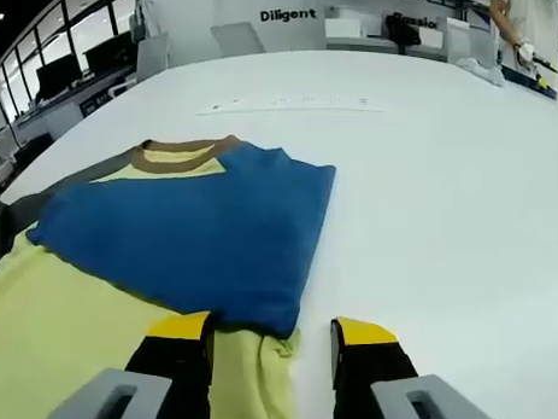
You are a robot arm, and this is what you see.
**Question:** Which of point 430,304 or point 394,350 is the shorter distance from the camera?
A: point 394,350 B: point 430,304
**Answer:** A

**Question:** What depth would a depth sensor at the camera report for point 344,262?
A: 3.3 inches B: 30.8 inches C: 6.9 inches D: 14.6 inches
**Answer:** C

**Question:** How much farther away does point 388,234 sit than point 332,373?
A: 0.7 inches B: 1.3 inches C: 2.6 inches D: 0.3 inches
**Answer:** C

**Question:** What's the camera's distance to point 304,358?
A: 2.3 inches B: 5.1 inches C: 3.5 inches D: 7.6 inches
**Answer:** B

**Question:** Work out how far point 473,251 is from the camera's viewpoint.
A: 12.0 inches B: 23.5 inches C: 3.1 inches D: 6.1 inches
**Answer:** D

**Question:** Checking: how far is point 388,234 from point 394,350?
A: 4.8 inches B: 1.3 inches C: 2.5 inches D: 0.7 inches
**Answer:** A

